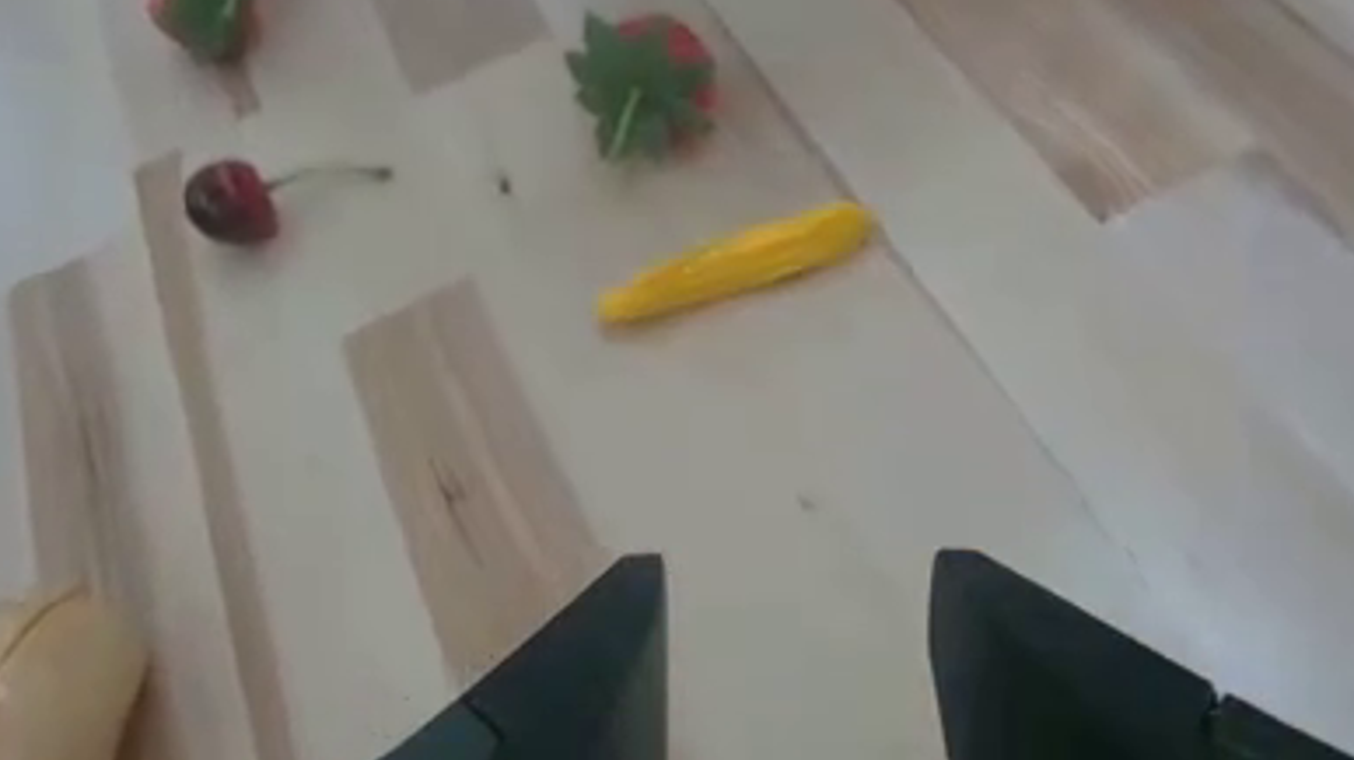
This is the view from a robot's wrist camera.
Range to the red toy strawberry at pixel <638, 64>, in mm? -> About 284mm.
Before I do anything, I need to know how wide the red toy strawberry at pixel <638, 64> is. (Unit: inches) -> About 1.4in.
